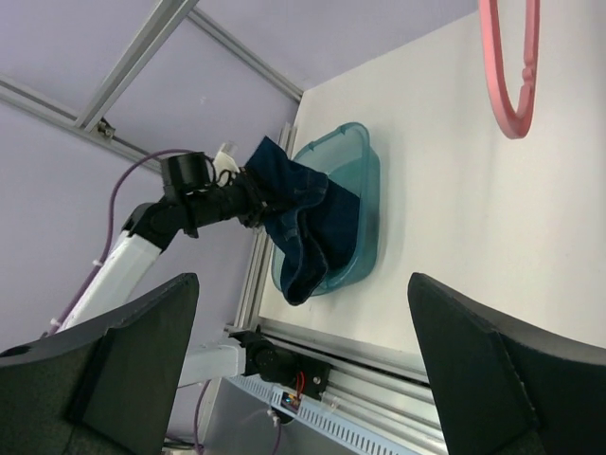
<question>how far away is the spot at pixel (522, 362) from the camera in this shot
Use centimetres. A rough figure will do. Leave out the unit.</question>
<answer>7</answer>
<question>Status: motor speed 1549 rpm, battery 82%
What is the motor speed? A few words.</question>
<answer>1549 rpm</answer>
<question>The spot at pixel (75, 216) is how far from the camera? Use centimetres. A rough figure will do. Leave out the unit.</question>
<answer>75</answer>
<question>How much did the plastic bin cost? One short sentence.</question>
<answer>I can't tell its price from the photo.</answer>
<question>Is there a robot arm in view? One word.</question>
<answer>Yes</answer>
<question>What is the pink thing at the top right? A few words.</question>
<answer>A pink plastic loop</answer>
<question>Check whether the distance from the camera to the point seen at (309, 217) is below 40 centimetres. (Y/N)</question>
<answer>N</answer>
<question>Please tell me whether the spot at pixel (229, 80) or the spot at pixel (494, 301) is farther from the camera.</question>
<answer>spot at pixel (229, 80)</answer>
